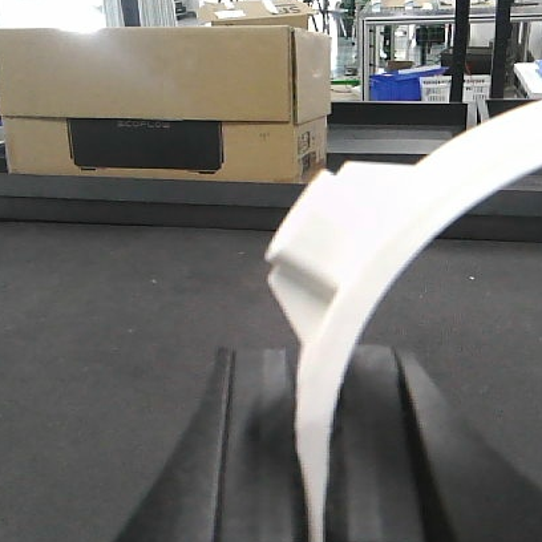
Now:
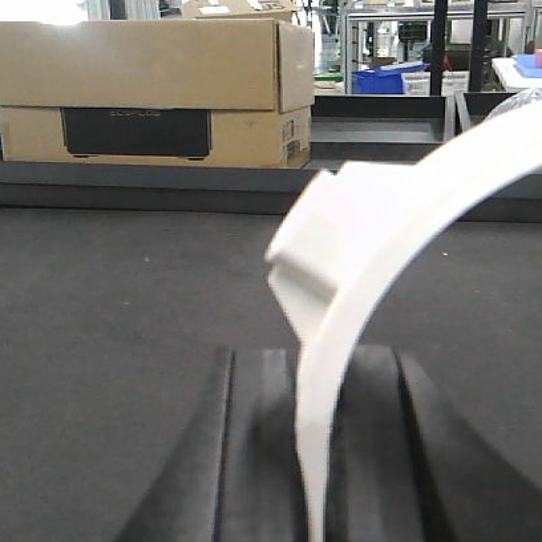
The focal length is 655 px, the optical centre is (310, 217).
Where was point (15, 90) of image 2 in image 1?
[19, 100]
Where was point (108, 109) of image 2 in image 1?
[116, 120]
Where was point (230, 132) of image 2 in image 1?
[243, 144]
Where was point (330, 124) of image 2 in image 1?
[346, 131]
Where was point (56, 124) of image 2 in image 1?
[62, 135]
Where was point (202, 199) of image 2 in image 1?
[213, 215]
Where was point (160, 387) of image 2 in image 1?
[163, 427]
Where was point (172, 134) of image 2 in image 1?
[182, 146]
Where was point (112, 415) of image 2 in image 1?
[111, 459]
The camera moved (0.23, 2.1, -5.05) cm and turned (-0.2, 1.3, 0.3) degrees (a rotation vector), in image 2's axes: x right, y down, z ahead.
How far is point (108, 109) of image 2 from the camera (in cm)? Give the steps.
Match in image 1: (116, 120)
Lens distortion: small
Corrected for the turn = (116, 120) rotated by (0.2, -1.3, -0.3) degrees = (99, 118)
Shift in x = 99 - 108 = -9 px, too small to triangulate
Depth by eye ≈ 101.1 cm
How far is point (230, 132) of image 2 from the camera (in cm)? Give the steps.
Match in image 1: (243, 144)
Lens distortion: small
Corrected for the turn = (243, 144) rotated by (0.2, -1.3, -0.3) degrees = (228, 142)
Shift in y = 142 - 132 = 10 px
Pixels from centre = 142 - 217 = -75 px
Depth = (focal length · move down - pixels from centre · move ahead) / shift = (655 · 2.1 - (-75) · (-5.05)) / 10 = (1375.5 - 378.75) / 10 = 996.75 / 10 = 99.7 cm
